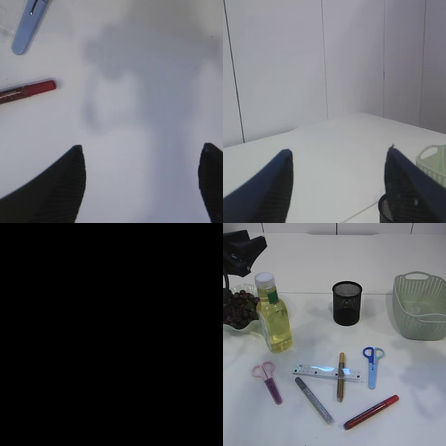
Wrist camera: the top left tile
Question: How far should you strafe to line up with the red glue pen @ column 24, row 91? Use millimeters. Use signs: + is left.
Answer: +131

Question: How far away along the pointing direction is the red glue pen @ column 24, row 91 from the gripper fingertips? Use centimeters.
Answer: 15.0

